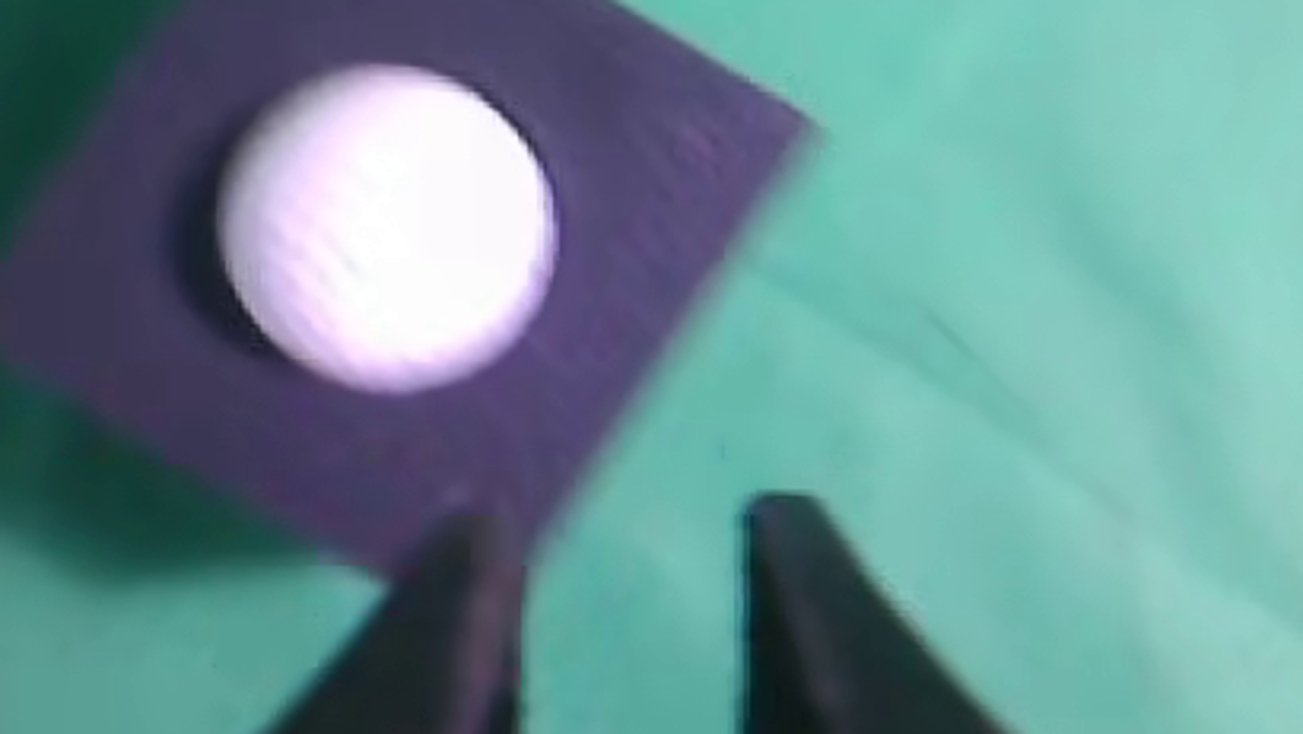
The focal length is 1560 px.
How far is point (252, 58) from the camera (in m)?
0.215
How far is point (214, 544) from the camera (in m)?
0.293
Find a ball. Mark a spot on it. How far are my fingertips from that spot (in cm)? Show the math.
Where the fingertips would meet: pixel (615, 479), depth ≈ 12.1 cm
Ball: pixel (386, 227), depth ≈ 20.1 cm
Ahead = object depth - fingertip depth = 20.1 - 12.1 = 8.0 cm
Right of the fingertips ≈ -3.0 cm
Down from the fingertips ≈ -1.6 cm
Straight-line distance = sqrt(ahead^2 + right^2 + down^2) = sqrt(8.0^2 + (-3.0)^2 + (-1.6)^2) = 8.7 cm
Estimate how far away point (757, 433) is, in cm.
29.3
